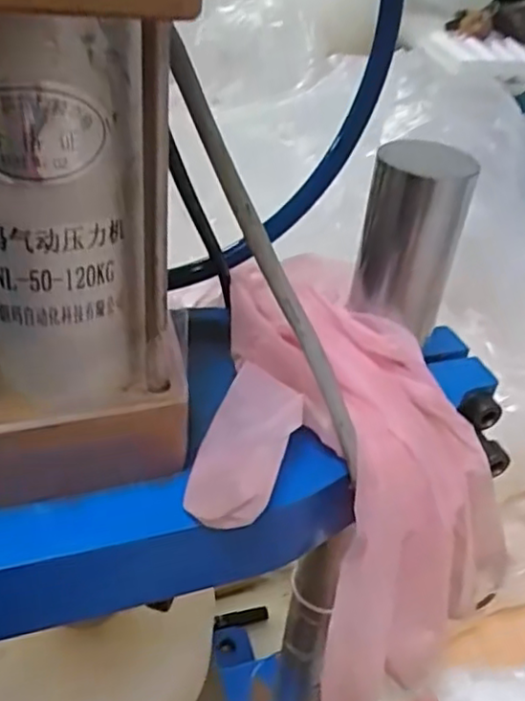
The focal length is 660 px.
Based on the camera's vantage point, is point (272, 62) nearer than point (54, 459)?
No

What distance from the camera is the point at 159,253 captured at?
0.490ft

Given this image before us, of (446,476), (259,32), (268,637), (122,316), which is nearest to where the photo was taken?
(122,316)

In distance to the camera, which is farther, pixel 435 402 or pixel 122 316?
pixel 435 402

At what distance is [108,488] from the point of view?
181mm

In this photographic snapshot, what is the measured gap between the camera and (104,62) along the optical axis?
12.3cm

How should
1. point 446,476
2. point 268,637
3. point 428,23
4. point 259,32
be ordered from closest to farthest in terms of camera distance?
point 446,476 → point 268,637 → point 259,32 → point 428,23

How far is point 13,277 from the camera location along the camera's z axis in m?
0.14

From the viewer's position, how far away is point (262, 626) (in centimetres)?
44.8

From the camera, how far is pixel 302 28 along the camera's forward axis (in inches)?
40.69

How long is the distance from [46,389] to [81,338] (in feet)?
0.07

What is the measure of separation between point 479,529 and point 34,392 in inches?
5.89

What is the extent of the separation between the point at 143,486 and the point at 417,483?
0.08m

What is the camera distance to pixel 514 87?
3.908ft

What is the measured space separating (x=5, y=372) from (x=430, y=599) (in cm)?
15.0

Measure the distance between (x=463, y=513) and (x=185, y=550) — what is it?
0.286ft

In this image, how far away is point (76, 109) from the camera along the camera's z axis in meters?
0.12

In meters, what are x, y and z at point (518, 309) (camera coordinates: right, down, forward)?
(0.152, -0.024, 0.387)

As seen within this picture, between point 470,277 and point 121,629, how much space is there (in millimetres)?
272

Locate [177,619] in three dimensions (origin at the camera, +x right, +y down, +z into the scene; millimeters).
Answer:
(-33, 104, 260)

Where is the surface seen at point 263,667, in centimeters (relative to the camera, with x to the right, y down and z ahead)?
(0.1, 18.7, 39.2)

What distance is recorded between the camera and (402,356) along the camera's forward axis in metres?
0.20
